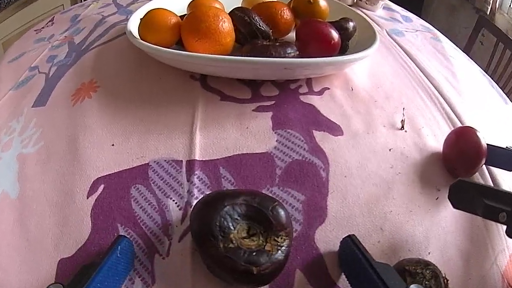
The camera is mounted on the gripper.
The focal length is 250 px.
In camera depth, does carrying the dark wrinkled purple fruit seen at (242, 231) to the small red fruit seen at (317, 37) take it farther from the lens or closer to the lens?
Farther

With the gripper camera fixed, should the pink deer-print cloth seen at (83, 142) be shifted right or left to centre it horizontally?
Right

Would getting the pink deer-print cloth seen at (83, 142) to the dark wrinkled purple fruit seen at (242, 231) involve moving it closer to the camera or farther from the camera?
Closer

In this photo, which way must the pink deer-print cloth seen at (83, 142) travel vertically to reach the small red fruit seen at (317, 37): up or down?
Up

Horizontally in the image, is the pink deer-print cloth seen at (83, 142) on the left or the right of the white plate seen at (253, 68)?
Left

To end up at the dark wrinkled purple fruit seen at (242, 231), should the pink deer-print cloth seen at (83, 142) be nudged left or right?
Right

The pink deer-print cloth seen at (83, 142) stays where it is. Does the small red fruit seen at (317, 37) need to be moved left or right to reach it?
Left

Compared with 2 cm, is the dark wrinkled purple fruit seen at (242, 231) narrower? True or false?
False

